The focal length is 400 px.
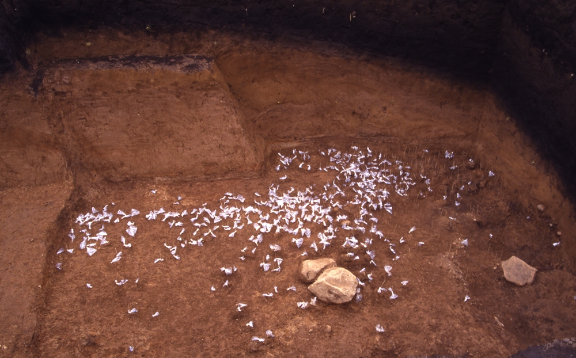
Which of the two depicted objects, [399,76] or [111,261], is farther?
[399,76]

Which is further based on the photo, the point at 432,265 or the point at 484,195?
the point at 484,195

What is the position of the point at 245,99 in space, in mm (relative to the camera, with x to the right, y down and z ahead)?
(-577, -1072, 5418)

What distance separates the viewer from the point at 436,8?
4840mm

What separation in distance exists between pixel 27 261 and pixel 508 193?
5509 mm

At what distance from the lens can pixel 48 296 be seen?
154 inches

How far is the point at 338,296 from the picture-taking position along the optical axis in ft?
12.5

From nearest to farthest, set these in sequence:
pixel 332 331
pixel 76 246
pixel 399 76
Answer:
pixel 332 331
pixel 76 246
pixel 399 76

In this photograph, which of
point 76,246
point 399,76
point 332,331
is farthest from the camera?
point 399,76

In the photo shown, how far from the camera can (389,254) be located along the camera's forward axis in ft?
14.5

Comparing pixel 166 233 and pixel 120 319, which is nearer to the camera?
pixel 120 319

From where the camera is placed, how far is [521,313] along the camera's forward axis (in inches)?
154

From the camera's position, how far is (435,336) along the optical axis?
368 centimetres

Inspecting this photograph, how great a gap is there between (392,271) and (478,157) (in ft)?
7.86

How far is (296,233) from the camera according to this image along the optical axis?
180 inches

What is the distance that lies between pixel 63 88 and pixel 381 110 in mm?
4070

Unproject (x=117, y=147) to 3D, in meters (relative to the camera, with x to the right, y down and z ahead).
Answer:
(-2.16, -0.40, 5.10)

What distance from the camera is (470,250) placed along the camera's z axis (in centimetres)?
449

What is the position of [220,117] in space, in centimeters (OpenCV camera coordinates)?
(-86, -79, 515)

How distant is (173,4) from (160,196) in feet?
7.59

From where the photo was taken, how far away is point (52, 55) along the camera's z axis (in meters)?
4.84

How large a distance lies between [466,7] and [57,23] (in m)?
4.85

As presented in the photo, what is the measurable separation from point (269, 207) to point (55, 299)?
7.89 feet
